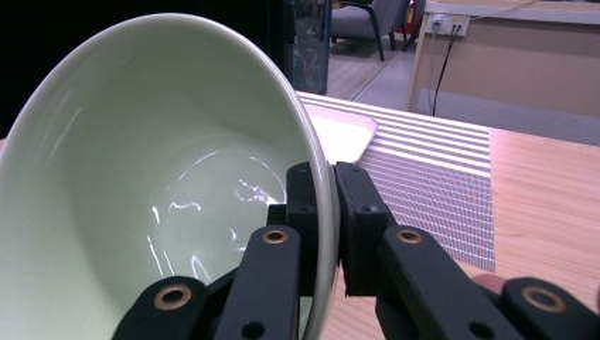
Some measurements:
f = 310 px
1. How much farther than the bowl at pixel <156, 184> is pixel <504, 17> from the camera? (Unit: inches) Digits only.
42.9
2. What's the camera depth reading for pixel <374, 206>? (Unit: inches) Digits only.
3.1
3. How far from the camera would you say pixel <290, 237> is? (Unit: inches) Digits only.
2.8
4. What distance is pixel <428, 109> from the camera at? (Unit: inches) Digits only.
64.3
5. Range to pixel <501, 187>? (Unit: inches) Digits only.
13.9
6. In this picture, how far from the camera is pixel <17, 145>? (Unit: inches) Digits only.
4.8
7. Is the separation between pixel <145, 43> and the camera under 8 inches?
yes
